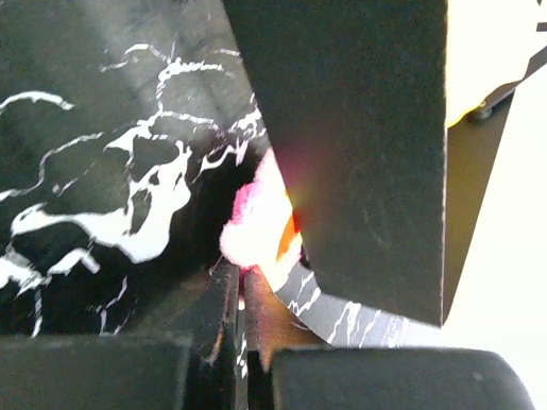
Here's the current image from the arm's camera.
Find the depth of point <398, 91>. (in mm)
91 mm.
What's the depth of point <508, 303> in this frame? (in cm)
66.6 cm.
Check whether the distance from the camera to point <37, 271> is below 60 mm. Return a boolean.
False
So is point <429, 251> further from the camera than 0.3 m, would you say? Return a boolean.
False
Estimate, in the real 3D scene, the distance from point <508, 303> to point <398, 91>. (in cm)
69.4 cm.
